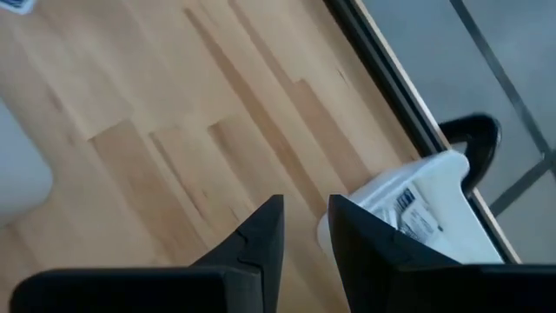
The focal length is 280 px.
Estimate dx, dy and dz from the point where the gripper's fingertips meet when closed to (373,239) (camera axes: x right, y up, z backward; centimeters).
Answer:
(1.2, -0.2, 4.1)

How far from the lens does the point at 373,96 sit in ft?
1.032

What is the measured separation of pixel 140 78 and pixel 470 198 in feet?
1.194

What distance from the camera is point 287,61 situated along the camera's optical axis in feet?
0.967

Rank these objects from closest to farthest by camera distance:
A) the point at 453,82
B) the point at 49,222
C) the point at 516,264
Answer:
the point at 516,264 < the point at 49,222 < the point at 453,82

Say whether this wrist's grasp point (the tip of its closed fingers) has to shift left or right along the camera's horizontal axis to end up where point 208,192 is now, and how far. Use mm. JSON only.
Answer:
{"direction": "left", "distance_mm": 81}

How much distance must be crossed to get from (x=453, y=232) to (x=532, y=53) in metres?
1.965

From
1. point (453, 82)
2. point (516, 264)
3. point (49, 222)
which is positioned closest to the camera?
point (516, 264)

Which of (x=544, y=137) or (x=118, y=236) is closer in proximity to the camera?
(x=118, y=236)

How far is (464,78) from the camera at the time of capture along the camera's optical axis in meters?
1.480

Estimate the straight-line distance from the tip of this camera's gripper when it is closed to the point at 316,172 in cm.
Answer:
18.3

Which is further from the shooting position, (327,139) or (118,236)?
(327,139)

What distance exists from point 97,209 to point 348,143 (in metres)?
0.246

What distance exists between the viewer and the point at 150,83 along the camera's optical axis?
26.1 cm

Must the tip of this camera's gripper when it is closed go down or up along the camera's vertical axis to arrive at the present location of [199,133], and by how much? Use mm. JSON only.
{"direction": "up", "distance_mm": 40}

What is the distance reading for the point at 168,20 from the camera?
0.887ft

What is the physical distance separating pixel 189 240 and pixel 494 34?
6.504ft

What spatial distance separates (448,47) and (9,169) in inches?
69.48

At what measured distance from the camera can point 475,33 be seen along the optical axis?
1.529 m

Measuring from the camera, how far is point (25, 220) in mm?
226

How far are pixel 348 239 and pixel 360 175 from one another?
23.0cm

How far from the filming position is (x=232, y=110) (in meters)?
0.277

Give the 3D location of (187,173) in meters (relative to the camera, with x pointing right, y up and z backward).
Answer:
(-0.089, -0.016, -0.261)

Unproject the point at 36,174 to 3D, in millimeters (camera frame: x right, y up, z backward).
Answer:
(-205, -15, -229)

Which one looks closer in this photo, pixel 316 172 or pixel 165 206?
pixel 165 206

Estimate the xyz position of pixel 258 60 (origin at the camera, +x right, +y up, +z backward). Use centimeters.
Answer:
(-2.5, 9.8, -28.8)

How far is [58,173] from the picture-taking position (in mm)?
235
